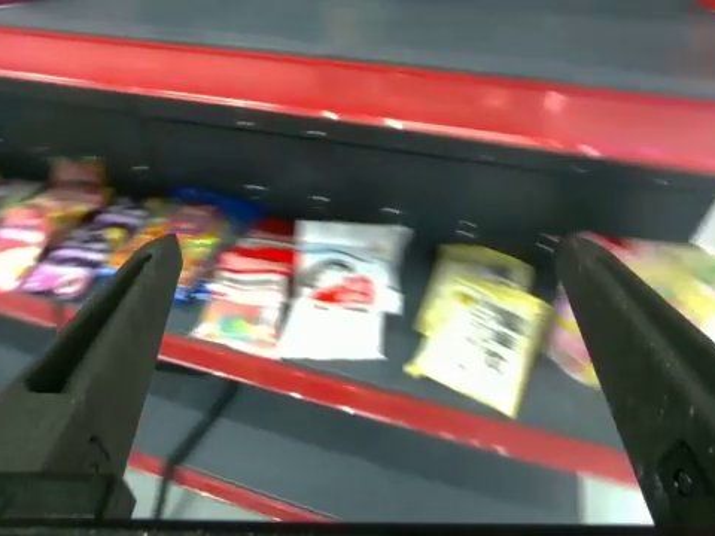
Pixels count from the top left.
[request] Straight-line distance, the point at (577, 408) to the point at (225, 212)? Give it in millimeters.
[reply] It's about 608 mm.
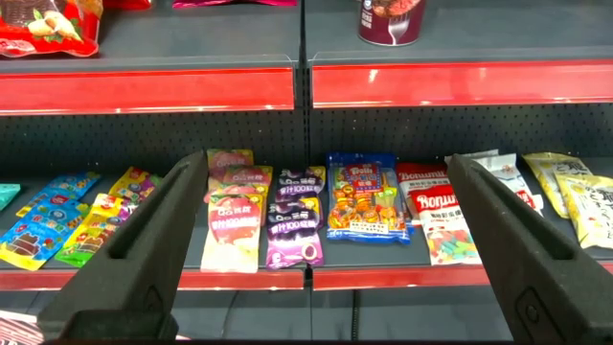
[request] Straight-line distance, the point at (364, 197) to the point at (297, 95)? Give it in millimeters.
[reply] It's about 393 mm.
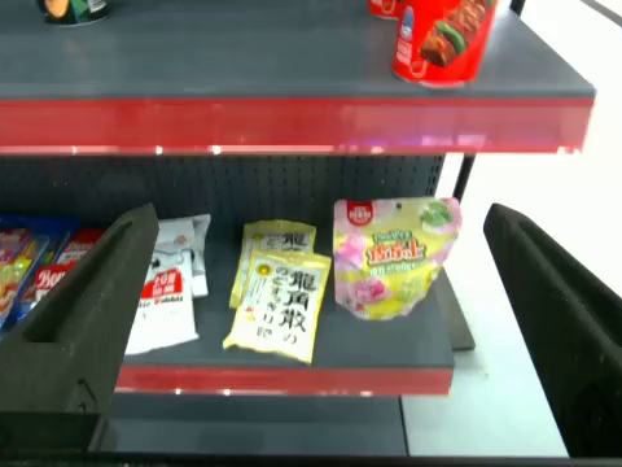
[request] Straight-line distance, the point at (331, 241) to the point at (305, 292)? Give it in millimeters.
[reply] It's about 140 mm.
